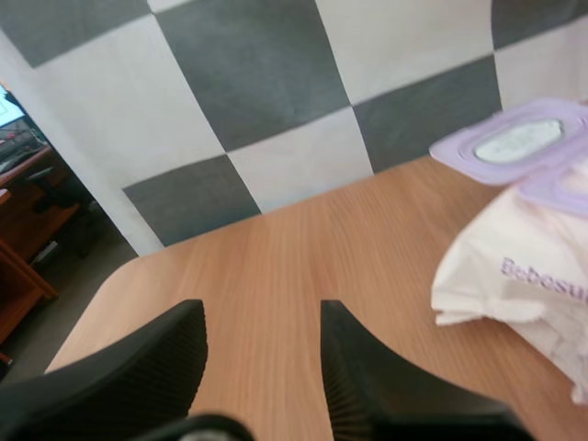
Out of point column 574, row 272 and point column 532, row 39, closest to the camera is point column 574, row 272.
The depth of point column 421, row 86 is 38.9 cm.
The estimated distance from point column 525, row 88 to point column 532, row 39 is 4.8 cm.
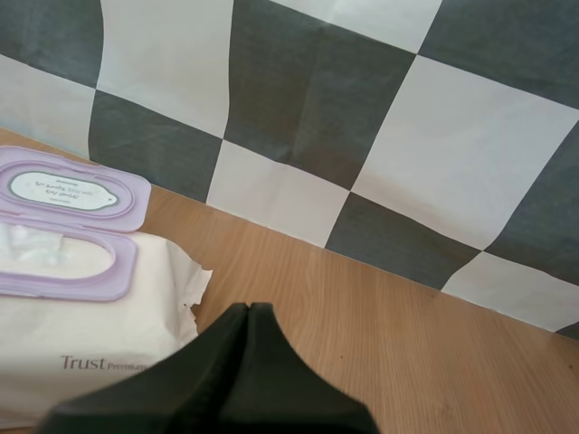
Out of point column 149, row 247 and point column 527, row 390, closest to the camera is point column 149, row 247.
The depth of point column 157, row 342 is 18.9 cm.
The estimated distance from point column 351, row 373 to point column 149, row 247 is 19.4 cm.
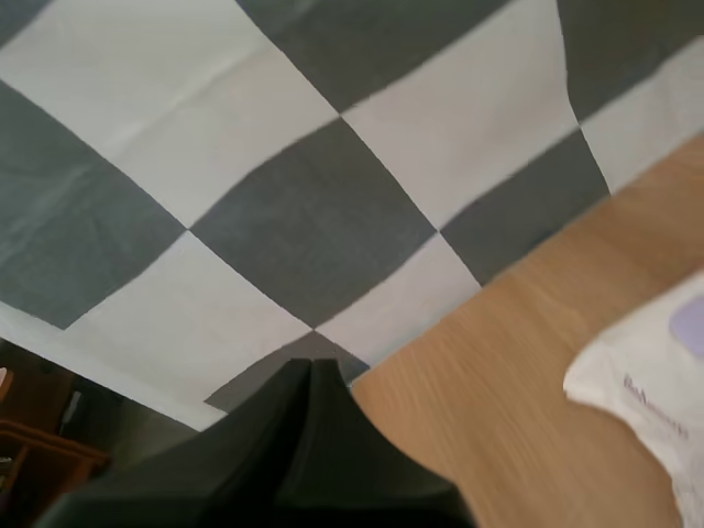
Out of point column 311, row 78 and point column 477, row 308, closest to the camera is point column 311, row 78.
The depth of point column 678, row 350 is 23.7 cm.
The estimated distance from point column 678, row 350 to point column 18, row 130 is 42.9 cm.
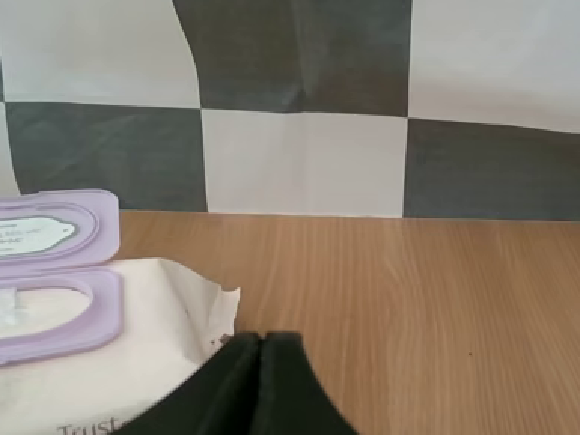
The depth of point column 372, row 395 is 30.4 cm.
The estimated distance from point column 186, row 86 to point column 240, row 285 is 15.4 cm.
